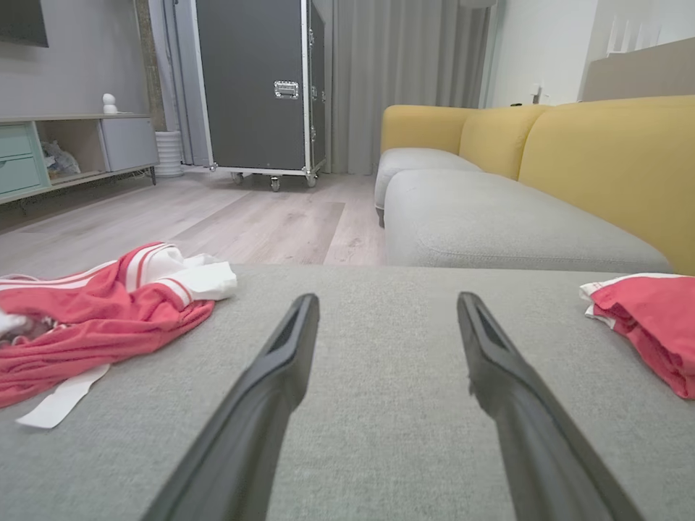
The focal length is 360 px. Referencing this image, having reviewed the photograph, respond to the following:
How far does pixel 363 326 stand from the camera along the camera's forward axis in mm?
333

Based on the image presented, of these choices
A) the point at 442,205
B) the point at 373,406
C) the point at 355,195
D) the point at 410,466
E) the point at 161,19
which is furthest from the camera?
the point at 161,19

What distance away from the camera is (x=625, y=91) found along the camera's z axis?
52.79 inches

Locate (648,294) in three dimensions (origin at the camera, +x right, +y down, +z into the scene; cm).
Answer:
(27.1, 3.0, 28.7)

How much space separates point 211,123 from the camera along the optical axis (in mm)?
2591

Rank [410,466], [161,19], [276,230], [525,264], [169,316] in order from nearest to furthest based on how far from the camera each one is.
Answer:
1. [410,466]
2. [169,316]
3. [525,264]
4. [276,230]
5. [161,19]

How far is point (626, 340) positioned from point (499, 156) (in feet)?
5.819

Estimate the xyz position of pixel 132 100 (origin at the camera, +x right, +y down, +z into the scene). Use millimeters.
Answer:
(-1722, -1283, 3039)

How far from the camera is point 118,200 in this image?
2.400m

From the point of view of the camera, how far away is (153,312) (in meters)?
0.329

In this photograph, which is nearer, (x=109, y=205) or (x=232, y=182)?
(x=109, y=205)

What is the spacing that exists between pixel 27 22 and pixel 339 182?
2.114 m

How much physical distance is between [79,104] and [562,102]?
3.044m

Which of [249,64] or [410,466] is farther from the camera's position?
[249,64]

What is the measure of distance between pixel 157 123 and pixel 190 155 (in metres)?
0.631

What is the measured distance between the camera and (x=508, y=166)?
5.600 feet

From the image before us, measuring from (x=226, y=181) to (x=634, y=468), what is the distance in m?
3.160

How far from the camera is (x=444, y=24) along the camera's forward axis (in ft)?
10.601

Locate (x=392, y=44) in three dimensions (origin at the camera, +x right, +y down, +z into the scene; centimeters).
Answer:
(41.9, -200.9, 331.6)

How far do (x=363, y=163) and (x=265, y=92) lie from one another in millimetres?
1414

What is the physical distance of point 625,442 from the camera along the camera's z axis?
20.5cm

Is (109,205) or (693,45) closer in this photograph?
(693,45)

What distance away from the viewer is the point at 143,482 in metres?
0.201
